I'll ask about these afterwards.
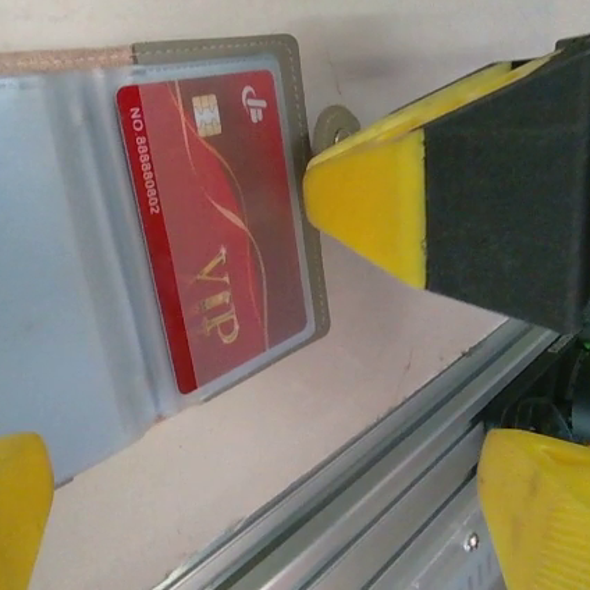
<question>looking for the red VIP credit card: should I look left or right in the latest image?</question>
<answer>Left.</answer>
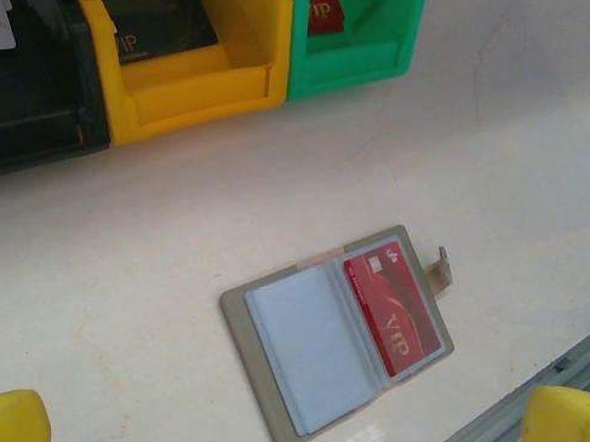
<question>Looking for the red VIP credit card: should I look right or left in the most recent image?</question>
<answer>Right.</answer>
